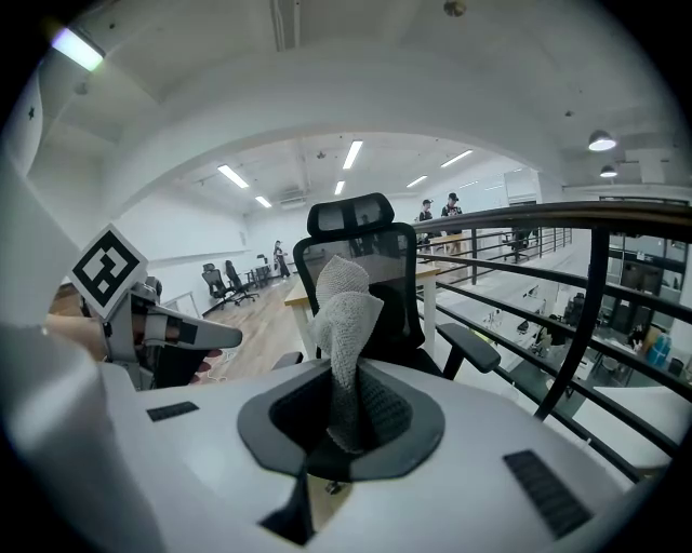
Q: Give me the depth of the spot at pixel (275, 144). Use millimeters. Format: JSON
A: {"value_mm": 2447}
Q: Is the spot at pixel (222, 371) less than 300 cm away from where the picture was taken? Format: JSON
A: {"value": true}
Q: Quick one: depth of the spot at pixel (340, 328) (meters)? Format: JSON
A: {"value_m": 0.099}
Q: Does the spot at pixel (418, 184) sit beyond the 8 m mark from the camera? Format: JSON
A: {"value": false}
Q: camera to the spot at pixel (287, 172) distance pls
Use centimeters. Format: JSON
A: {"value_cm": 354.8}
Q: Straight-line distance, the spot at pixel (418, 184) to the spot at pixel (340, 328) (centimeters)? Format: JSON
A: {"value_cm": 629.0}
